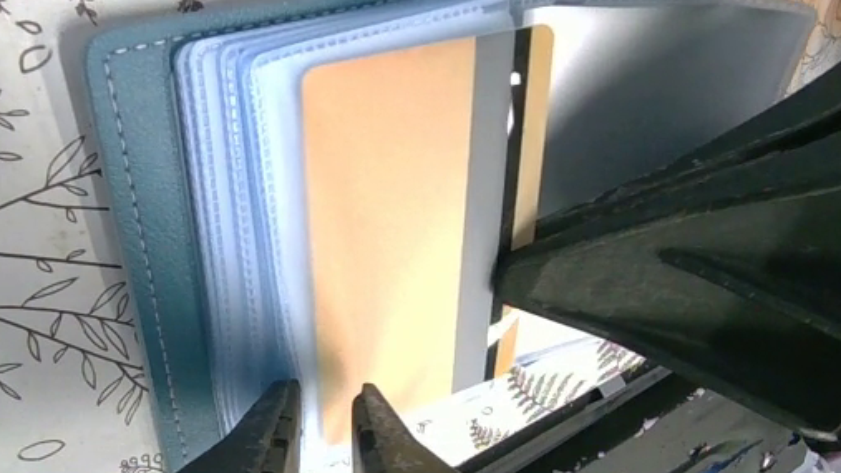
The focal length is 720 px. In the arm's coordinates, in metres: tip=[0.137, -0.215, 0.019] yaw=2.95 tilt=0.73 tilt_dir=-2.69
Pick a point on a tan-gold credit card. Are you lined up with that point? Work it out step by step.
Tan-gold credit card: at (392, 233)
Going straight down, the gripper lands at: (319, 393)
Offset right in the picture ≈ 0.015 m
Offset up in the picture ≈ 0.033 m
Picture right, in the arm's axes = (cos(yaw), sin(yaw)) = (cos(2.95), sin(2.95)) = (-0.982, 0.190)
Picture up, in the arm's axes = (-sin(yaw), cos(yaw)) = (-0.190, -0.982)
Move = offset right × picture right + offset up × picture up = 0.015 × (-0.982, 0.190) + 0.033 × (-0.190, -0.982) = (-0.021, -0.030) m
Goal = tip + move = (0.137, -0.215) + (-0.021, -0.030) = (0.116, -0.245) m
Distance to move = √((-0.021)² + (-0.030)²) = 0.037 m
Lined up (within 0.02 m)? 0.037 ≥ 0.02, so no
